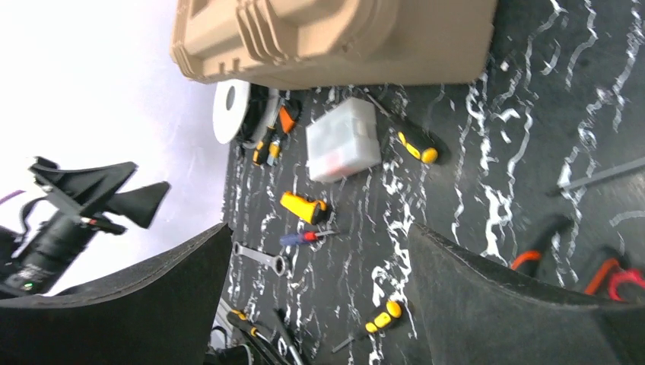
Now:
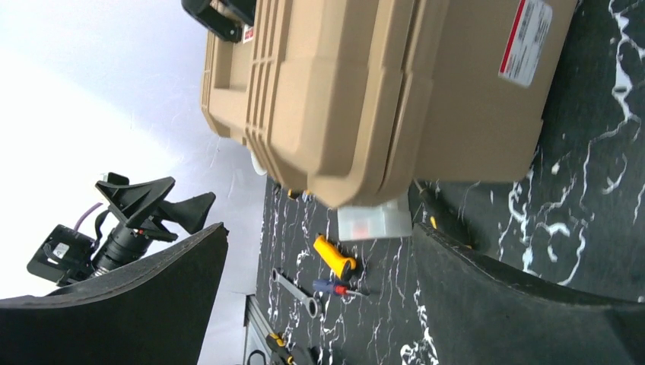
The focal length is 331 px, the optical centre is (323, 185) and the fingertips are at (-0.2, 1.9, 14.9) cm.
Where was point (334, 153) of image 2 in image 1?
out of view
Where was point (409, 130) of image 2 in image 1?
out of view
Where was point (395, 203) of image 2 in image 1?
[365, 129]
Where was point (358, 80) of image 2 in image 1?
out of view
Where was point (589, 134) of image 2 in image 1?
[528, 31]
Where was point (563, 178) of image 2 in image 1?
[510, 72]
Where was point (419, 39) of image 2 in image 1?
out of view
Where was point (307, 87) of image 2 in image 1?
out of view
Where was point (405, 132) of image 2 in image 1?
out of view
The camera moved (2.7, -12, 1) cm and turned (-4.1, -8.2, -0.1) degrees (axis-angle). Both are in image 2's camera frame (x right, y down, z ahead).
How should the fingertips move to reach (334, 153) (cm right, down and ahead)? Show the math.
In image 1: out of view, so can't triangulate
Estimated depth ≈ 17.2 cm
Right of the camera = (x - centre x) * depth / focal length = (334 - 323) * 17.2 / 331 = 0.6 cm
Down from the camera = (y - centre y) * depth / focal length = (153 - 185) * 17.2 / 331 = -1.7 cm
From the fingertips = (right, down, depth) - fingertips = (0.6, -1.7, 17.2) - (-0.2, 1.9, 14.9) = (0.8, -3.6, 2.3) cm
Is that point where the fingertips would close? no
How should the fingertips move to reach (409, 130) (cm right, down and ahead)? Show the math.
In image 1: out of view, so can't triangulate
Estimated depth ≈ 17.3 cm
Right of the camera = (x - centre x) * depth / focal length = (409 - 323) * 17.3 / 331 = 4.5 cm
Down from the camera = (y - centre y) * depth / focal length = (130 - 185) * 17.3 / 331 = -2.9 cm
From the fingertips = (right, down, depth) - fingertips = (4.5, -2.9, 17.3) - (-0.2, 1.9, 14.9) = (4.7, -4.8, 2.4) cm
Is that point where the fingertips would close? no
